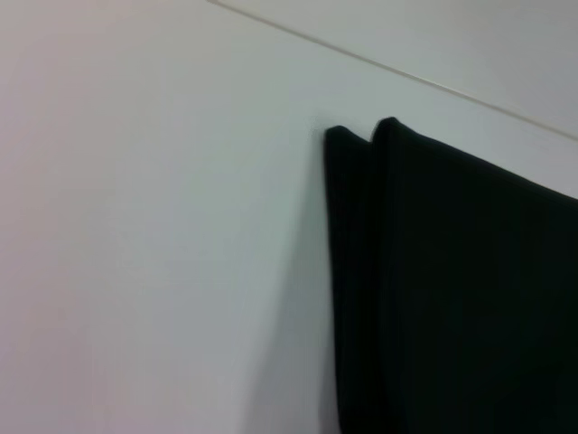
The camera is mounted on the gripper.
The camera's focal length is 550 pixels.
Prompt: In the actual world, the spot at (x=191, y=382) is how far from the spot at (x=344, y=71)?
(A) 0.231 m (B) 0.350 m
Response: (A)

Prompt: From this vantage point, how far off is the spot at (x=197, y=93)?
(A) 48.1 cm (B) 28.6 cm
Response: (B)

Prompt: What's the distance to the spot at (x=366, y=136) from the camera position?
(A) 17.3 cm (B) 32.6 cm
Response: (B)

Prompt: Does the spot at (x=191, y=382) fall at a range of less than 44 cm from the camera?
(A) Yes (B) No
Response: (A)

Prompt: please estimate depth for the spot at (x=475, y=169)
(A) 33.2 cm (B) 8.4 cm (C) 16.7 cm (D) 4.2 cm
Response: (A)

